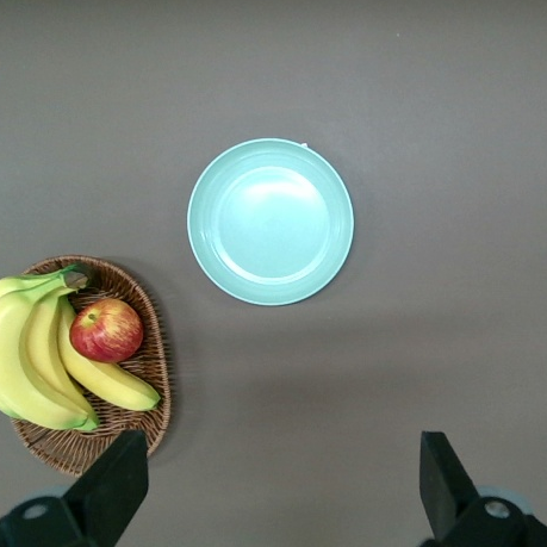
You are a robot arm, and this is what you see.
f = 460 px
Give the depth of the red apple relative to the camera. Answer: About 526 mm from the camera.
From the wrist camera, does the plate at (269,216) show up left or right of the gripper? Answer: Going by the photo, left.
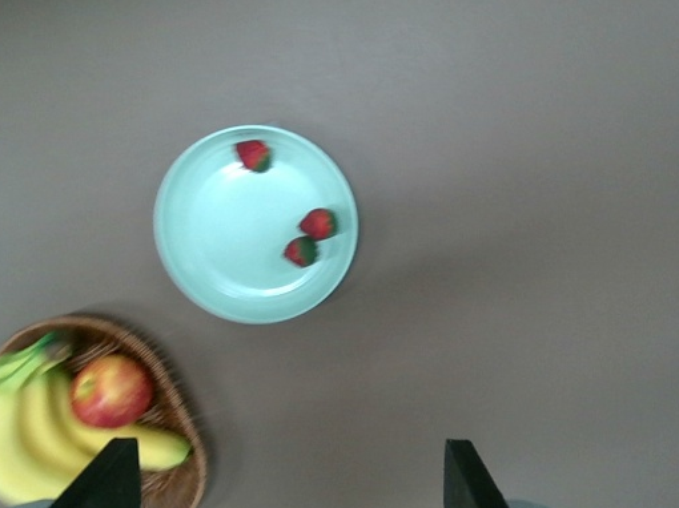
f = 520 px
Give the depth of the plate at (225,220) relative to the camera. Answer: About 525 mm from the camera.
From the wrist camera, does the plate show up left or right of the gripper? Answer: Going by the photo, left.
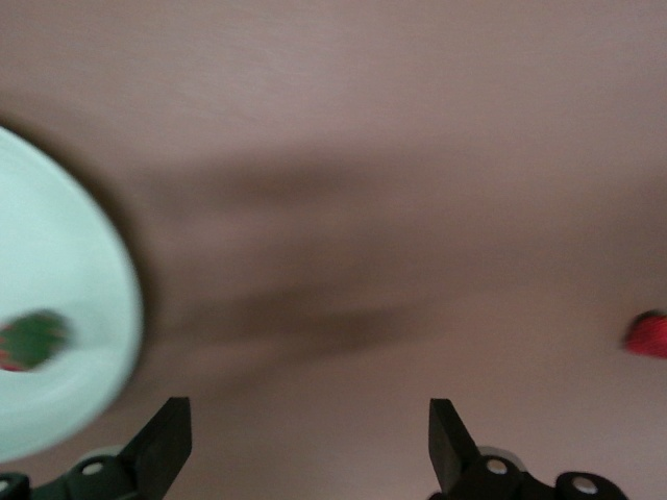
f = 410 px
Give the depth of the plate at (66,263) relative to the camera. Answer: About 220 mm from the camera.
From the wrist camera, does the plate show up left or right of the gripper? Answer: Going by the photo, left.
